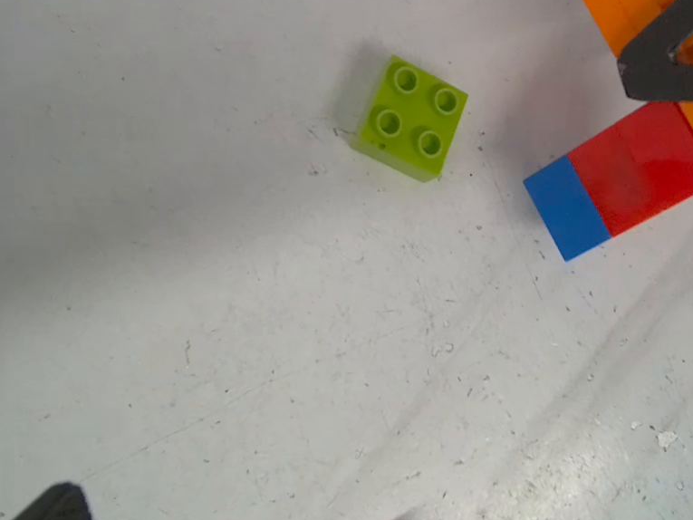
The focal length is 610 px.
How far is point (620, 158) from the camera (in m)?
0.207
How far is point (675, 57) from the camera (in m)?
0.188
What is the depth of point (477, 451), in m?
0.225
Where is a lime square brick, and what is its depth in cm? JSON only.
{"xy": [410, 118], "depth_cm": 21.2}
